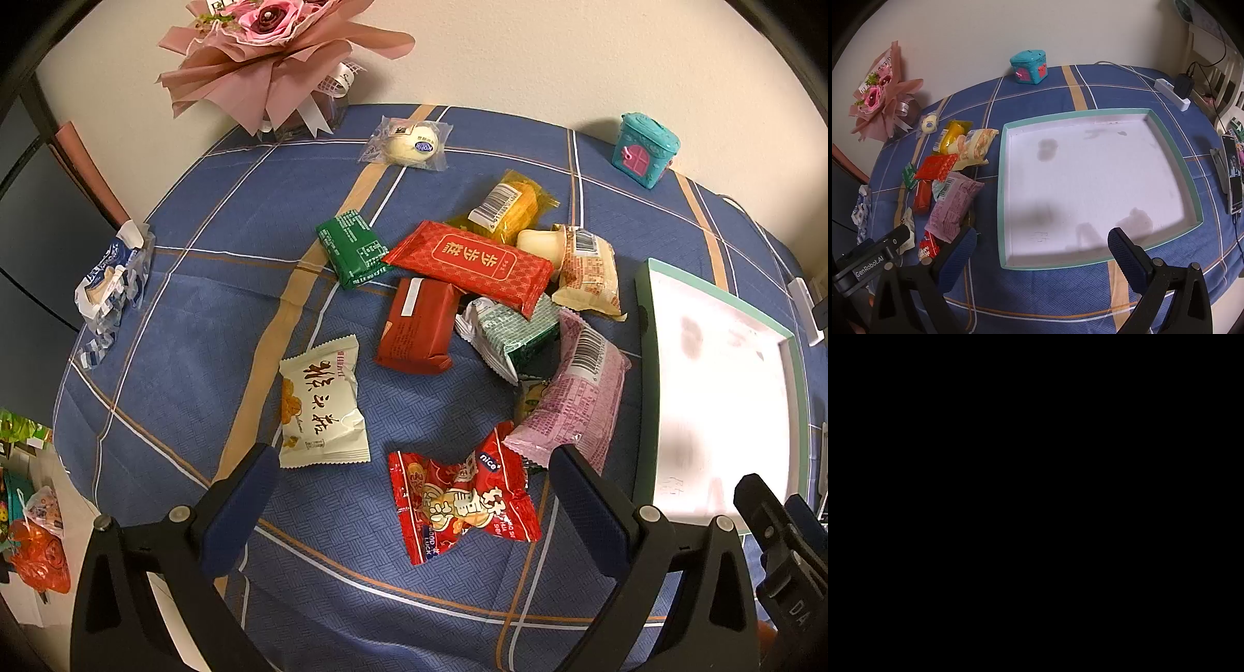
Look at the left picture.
**Question:** Does the green packet at [353, 246] have a width larger than 3.2 centimetres? Reply YES or NO.
**Answer:** YES

**Question:** The blue plaid tablecloth at [207, 320] to the green packet at [353, 246], how far? Use centimeters. A rough figure will do. Answer in a sentence.
**Answer:** My estimate is 16 centimetres.

**Question:** Report the point-to-point distance between the crinkled red candy bag at [460, 497] and the cream packet at [322, 409]. Use centimeters. A rough figure will do. Answer in a sentence.
**Answer:** My estimate is 11 centimetres.

